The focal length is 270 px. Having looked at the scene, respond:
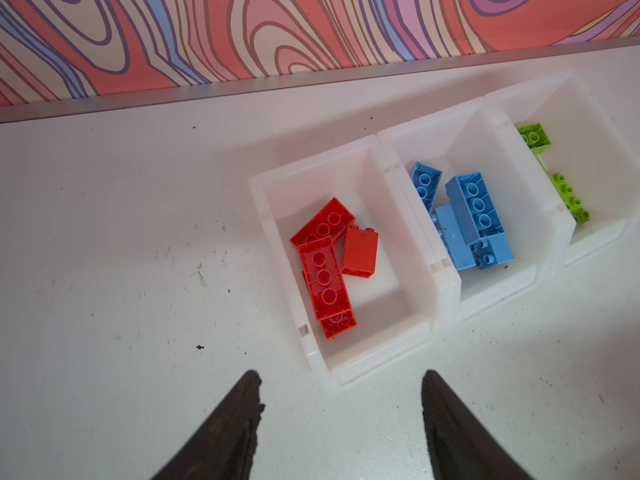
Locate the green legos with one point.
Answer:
(569, 203)

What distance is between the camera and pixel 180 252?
0.295m

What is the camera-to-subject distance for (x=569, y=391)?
0.845 feet

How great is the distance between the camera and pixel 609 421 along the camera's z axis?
25.1 cm

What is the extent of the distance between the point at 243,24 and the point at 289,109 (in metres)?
0.097

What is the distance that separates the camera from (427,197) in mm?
293

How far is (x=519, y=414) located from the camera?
0.253 metres

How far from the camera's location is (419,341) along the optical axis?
0.774 ft

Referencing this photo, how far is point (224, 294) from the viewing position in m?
0.283

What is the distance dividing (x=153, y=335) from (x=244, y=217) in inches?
5.41

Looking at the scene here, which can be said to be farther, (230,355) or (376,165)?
(230,355)

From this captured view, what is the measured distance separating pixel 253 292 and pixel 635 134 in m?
0.548

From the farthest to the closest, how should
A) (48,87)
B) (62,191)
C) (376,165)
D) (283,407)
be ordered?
1. (48,87)
2. (62,191)
3. (283,407)
4. (376,165)

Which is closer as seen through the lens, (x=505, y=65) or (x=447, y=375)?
(x=447, y=375)

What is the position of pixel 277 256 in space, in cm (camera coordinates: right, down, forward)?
(-3.2, 1.2, 21.4)

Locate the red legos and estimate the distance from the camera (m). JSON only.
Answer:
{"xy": [327, 271], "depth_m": 0.249}

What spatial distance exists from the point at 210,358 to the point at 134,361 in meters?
0.068

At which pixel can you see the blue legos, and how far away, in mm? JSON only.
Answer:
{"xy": [471, 217], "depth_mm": 243}

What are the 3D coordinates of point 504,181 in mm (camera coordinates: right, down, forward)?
(183, -54, 251)

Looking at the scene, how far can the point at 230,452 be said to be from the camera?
75 mm
